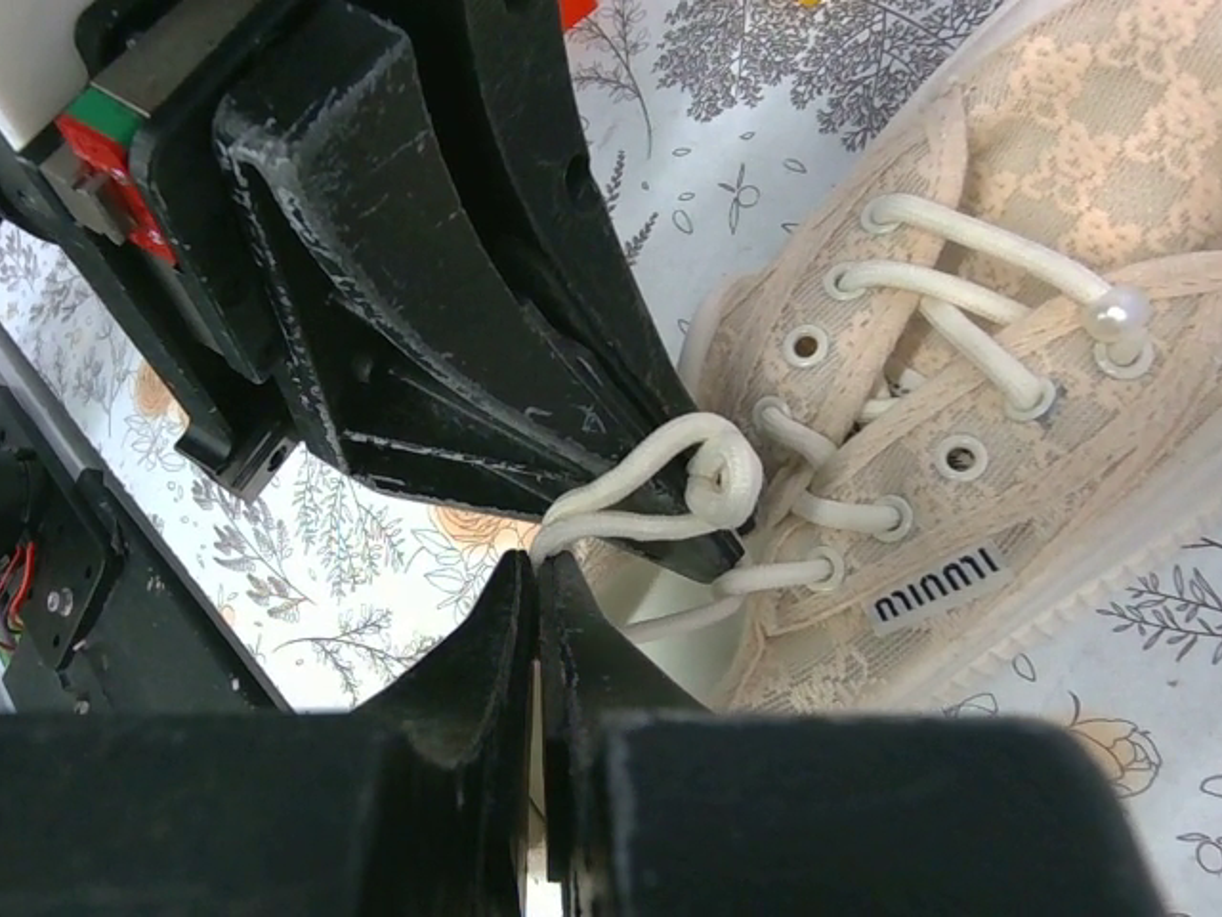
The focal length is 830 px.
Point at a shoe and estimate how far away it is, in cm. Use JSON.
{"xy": [1020, 363], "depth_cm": 14.1}
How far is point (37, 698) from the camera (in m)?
0.41
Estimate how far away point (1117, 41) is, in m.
0.15
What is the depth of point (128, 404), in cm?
41.9
